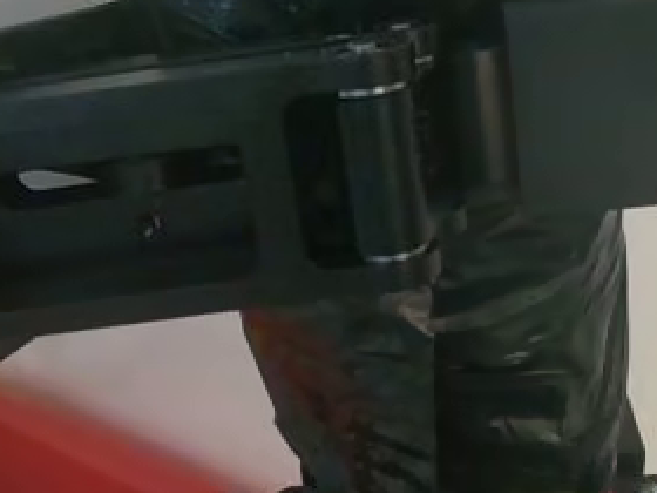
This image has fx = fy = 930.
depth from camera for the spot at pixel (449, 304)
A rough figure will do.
11 centimeters

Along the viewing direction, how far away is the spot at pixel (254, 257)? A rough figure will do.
9 centimeters

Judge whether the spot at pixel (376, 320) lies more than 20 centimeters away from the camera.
nope

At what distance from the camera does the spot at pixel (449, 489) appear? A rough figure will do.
12 centimeters

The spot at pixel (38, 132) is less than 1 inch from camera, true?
nope

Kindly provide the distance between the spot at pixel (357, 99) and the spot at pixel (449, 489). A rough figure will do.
6 centimeters

